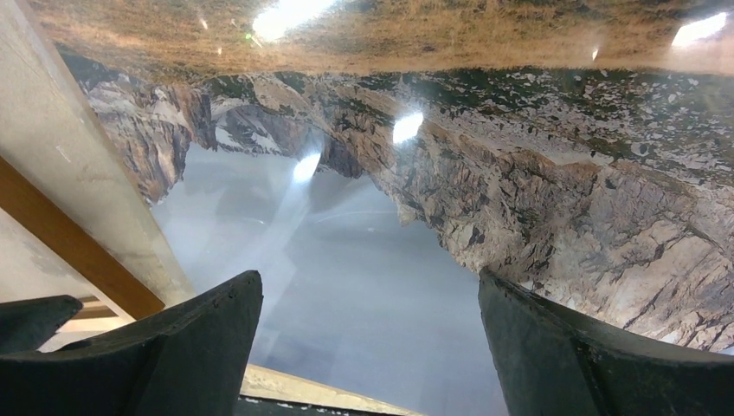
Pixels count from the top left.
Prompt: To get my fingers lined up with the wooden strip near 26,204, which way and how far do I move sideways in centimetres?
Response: 20.4 to the left

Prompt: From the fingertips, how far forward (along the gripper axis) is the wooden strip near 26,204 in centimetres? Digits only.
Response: 7.3

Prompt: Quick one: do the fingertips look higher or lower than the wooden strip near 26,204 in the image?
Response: lower

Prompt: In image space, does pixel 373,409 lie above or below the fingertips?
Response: below

